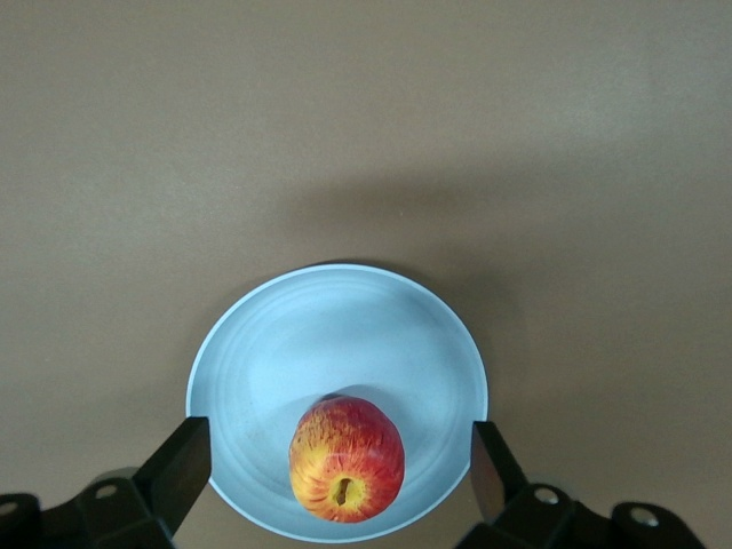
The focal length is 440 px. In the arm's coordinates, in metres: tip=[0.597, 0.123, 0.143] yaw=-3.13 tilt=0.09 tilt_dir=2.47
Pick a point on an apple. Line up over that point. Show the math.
Apple: at (347, 451)
Where the gripper would land: (339, 340)
Offset right in the picture ≈ 0.002 m
Offset up in the picture ≈ -0.051 m
Picture right, in the arm's axes = (cos(yaw), sin(yaw)) = (cos(-3.13), sin(-3.13)) = (-1.000, -0.012)
Picture up, in the arm's axes = (-sin(yaw), cos(yaw)) = (0.012, -1.000)
Move = offset right × picture right + offset up × picture up = 0.002 × (-1.000, -0.012) + (-0.051) × (0.012, -1.000) = (-0.003, 0.051) m
New position = tip + move = (0.597, 0.123) + (-0.003, 0.051) = (0.594, 0.174) m
Length of the move = √((-0.003)² + 0.051²) = 0.051 m
Lined up already (within 0.02 m)? 0.051 ≥ 0.02, so no
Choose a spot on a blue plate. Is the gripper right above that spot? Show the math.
Blue plate: at (357, 331)
Where the gripper would land: (339, 340)
Offset right in the picture ≈ 0.012 m
Offset up in the picture ≈ 0.006 m
Picture right, in the arm's axes = (cos(yaw), sin(yaw)) = (cos(-3.13), sin(-3.13)) = (-1.000, -0.012)
Picture up, in the arm's axes = (-sin(yaw), cos(yaw)) = (0.012, -1.000)
Move = offset right × picture right + offset up × picture up = 0.012 × (-1.000, -0.012) + 0.006 × (0.012, -1.000) = (-0.012, -0.006) m
New position = tip + move = (0.597, 0.123) + (-0.012, -0.006) = (0.585, 0.117) m
Length of the move = √((-0.012)² + (-0.006)²) = 0.013 m
Lined up (within 0.02 m)? 0.013 < 0.02, so yes
